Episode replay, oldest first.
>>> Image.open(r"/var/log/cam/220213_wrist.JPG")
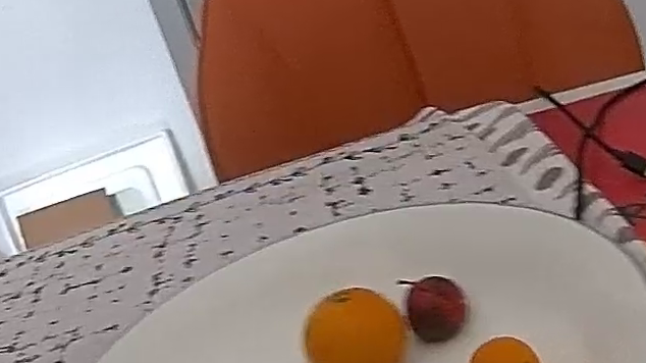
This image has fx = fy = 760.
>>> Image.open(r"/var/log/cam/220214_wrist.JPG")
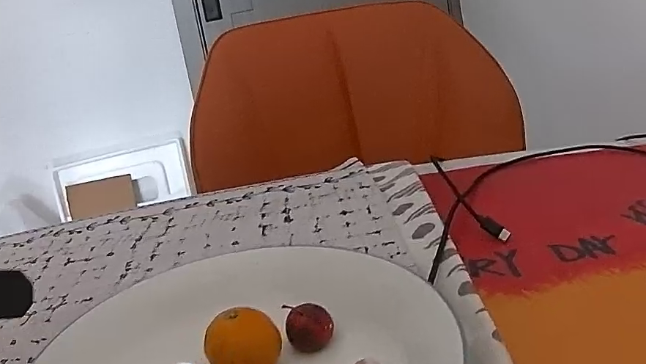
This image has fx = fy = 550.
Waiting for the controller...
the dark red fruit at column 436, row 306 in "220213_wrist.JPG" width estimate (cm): 2.4
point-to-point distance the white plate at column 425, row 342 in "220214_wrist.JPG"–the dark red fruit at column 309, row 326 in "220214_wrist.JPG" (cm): 6.5
